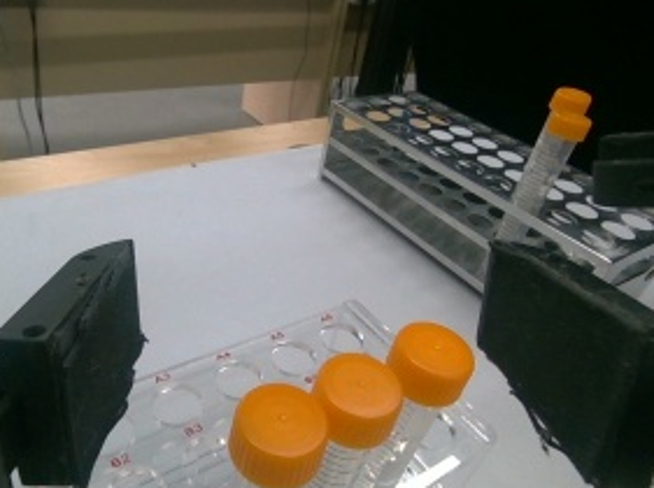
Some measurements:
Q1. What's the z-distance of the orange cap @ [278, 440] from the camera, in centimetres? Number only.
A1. 10.4

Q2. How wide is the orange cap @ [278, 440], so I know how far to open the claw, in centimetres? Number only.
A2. 1.9

